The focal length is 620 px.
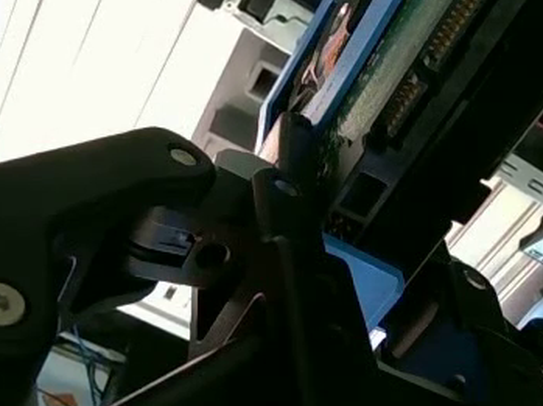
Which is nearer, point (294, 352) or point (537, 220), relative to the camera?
point (294, 352)

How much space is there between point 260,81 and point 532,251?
228 mm

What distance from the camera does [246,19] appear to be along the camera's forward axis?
30.9 cm

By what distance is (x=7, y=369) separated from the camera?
0.224 feet

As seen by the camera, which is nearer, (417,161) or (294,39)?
(417,161)

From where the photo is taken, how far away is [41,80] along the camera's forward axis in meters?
0.512

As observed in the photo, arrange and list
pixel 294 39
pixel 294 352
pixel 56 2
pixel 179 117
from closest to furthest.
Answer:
pixel 294 352 < pixel 294 39 < pixel 56 2 < pixel 179 117

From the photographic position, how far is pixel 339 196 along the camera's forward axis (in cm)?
12.6

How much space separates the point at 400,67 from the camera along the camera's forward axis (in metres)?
0.122

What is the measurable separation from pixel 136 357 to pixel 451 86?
1396mm

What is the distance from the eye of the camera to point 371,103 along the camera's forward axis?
0.129m

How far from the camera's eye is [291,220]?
4.32 inches

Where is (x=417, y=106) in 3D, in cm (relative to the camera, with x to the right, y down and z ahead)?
(2.8, -1.9, 11.8)

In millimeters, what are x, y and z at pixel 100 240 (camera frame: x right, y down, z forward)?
(-27, 6, 100)

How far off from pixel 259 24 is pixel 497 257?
36.7 cm

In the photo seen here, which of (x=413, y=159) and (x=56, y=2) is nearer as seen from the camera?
(x=413, y=159)

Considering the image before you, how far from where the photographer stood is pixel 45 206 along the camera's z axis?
0.291 ft

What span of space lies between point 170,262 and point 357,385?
52 mm

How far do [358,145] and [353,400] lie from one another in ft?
0.205

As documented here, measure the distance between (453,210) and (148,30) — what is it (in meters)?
0.409

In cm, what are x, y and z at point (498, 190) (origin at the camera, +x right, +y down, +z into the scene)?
(20.0, -1.1, 53.3)

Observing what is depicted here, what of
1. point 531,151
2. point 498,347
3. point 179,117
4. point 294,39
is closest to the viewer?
point 498,347

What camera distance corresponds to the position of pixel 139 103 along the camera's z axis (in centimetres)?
51.6
